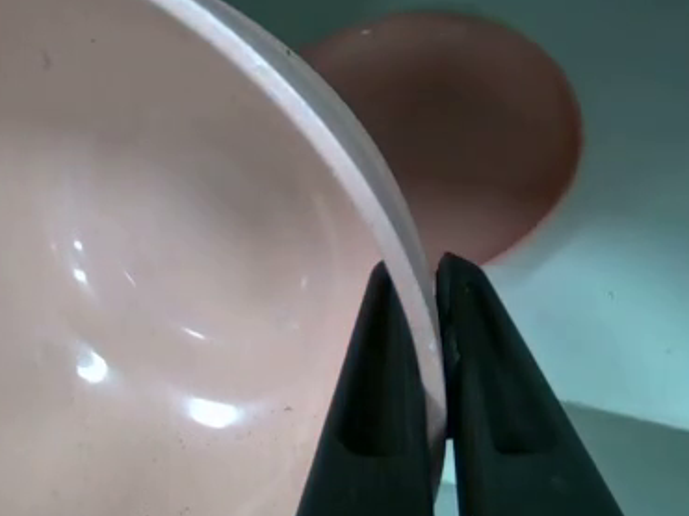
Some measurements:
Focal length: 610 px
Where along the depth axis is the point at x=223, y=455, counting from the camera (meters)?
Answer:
Roughly 0.161 metres.
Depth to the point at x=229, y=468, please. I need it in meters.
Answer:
Roughly 0.160 metres.
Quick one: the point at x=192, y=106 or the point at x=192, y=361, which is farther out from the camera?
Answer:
The point at x=192, y=361.
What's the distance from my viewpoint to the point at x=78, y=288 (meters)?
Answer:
Roughly 0.167 metres.
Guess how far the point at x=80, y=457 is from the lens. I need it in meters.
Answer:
Roughly 0.166 metres.
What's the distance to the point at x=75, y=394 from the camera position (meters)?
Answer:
Roughly 0.169 metres.
